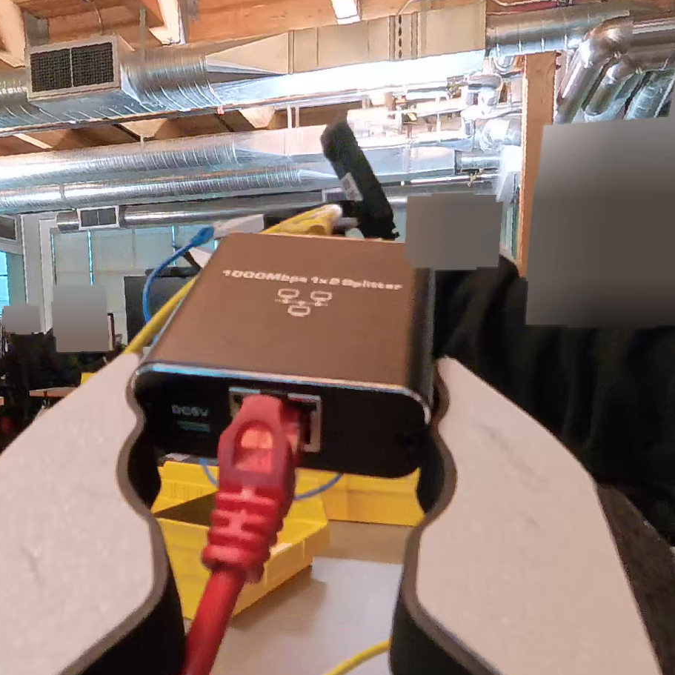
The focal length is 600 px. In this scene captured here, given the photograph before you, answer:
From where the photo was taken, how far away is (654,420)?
1.469 feet

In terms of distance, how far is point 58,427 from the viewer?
0.097m

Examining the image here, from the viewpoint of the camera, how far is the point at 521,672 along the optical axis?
0.202 ft

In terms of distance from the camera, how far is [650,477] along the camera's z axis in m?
0.458

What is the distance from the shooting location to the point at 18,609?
0.210ft

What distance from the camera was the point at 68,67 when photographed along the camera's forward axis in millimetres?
3963

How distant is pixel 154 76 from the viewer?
397.9cm
